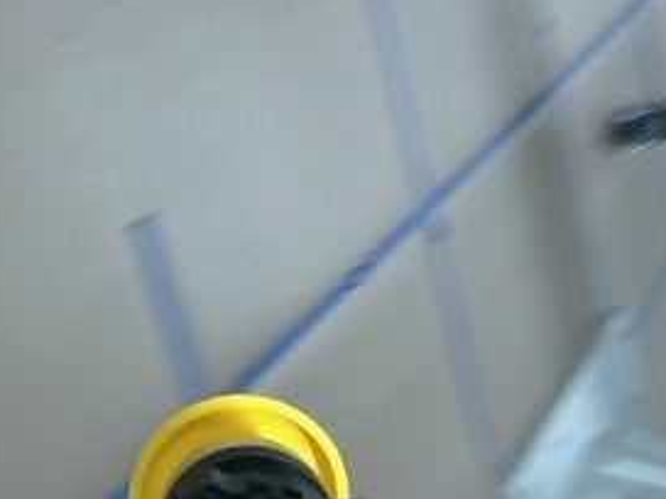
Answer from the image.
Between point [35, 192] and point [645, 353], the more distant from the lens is point [645, 353].
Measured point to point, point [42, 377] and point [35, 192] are 7 centimetres apart.
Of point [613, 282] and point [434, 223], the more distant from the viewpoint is point [613, 282].
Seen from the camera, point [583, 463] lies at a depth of 88 centimetres.
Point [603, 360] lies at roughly 96 centimetres from the camera.
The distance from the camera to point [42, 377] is 43 centimetres.
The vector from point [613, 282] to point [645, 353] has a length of 9 centimetres.
